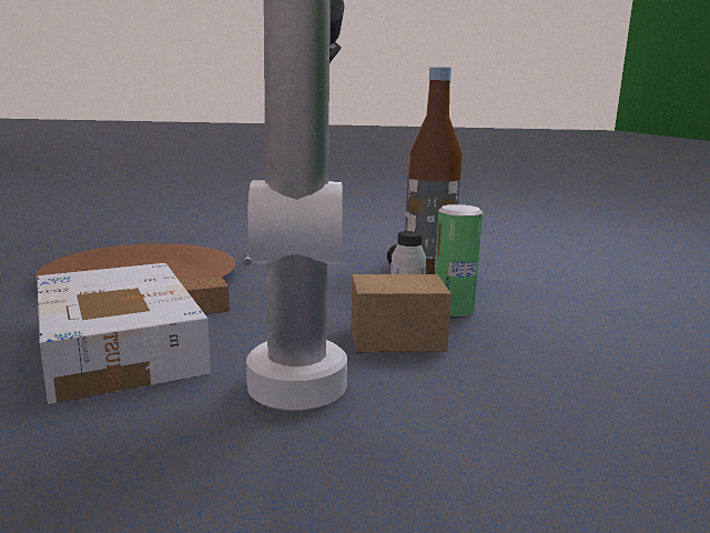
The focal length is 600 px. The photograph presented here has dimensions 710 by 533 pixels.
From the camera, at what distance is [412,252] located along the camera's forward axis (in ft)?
2.427

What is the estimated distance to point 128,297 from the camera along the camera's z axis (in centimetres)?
61.3

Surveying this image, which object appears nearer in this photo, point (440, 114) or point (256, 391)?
point (256, 391)

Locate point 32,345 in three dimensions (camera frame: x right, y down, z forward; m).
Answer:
(-0.339, 0.083, 0.632)

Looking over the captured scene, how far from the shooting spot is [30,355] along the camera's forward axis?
0.609 metres

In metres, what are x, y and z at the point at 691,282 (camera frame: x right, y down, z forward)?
(0.515, 0.024, 0.910)

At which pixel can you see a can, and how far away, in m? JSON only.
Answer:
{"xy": [459, 254], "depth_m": 0.713}

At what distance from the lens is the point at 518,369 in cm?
60.5

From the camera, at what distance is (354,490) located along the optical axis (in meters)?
0.415

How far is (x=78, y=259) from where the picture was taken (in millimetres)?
905

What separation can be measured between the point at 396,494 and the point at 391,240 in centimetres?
74.5

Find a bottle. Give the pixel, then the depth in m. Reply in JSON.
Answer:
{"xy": [433, 166], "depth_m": 0.819}

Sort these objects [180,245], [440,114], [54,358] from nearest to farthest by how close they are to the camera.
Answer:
[54,358]
[440,114]
[180,245]

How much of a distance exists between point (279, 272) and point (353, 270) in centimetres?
43.4

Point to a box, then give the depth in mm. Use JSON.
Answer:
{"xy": [118, 331], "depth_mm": 528}

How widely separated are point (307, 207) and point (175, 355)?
0.654 ft

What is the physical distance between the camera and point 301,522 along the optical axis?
38.3 centimetres

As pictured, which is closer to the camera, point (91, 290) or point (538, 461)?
point (538, 461)

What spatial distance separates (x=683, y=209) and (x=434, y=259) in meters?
1.009

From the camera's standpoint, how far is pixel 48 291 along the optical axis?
0.623 meters
